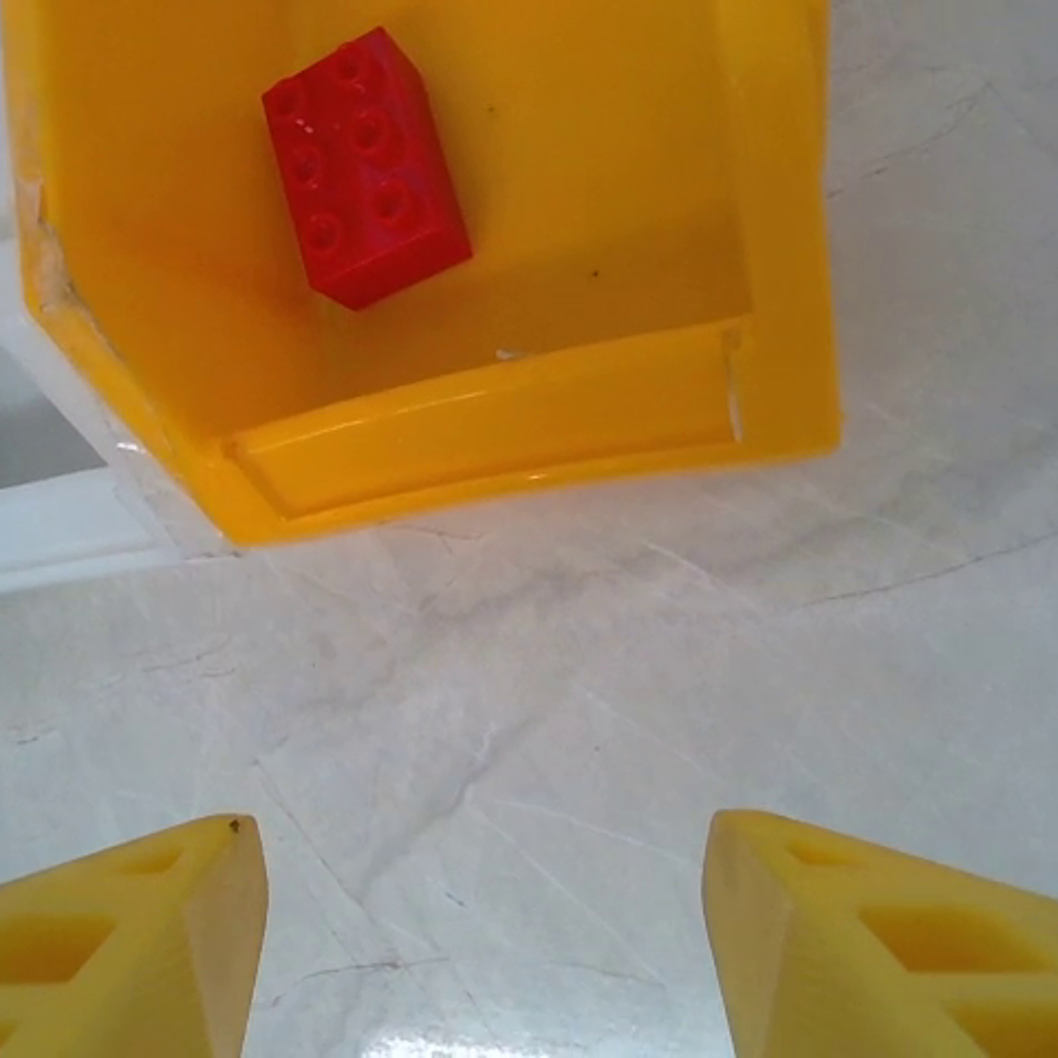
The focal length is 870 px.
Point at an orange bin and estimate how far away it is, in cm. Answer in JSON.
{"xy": [325, 413], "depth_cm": 15.7}
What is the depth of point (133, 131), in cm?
16.0
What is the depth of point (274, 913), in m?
0.21
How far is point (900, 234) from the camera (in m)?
0.16
